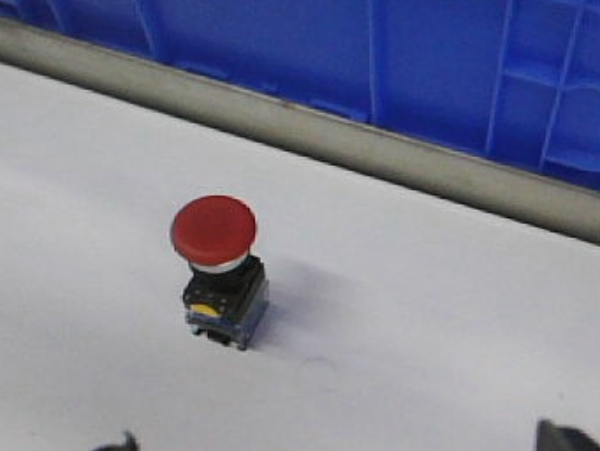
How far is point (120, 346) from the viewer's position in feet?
1.407

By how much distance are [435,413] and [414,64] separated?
168mm

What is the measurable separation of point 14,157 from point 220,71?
13.1 centimetres

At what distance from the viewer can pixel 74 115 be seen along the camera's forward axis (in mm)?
534

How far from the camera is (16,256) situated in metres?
0.468

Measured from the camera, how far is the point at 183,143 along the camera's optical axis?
0.514 meters

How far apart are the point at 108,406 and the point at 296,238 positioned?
5.16 inches

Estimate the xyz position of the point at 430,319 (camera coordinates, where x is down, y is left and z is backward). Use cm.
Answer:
(4.7, -6.5, -43.0)

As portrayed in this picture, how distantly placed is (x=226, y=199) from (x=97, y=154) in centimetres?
15.6

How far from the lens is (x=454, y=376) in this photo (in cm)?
41.0

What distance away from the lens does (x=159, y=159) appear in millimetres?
507

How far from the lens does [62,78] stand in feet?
1.816

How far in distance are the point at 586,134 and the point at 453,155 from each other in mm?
69

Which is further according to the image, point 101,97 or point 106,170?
point 101,97

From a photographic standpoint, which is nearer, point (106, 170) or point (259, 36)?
point (259, 36)

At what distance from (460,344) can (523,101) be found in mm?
120

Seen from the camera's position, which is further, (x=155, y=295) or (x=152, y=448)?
(x=155, y=295)

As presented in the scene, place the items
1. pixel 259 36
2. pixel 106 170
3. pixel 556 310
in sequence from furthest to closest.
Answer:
pixel 106 170 → pixel 259 36 → pixel 556 310

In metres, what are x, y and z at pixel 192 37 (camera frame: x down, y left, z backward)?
(-0.103, 0.059, -0.487)

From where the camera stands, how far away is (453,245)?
45.8 cm

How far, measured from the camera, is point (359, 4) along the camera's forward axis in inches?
15.94

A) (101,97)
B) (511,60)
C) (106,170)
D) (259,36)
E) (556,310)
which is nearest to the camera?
(511,60)

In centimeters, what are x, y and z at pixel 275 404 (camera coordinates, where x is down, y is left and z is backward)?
(8.4, 1.2, -40.4)
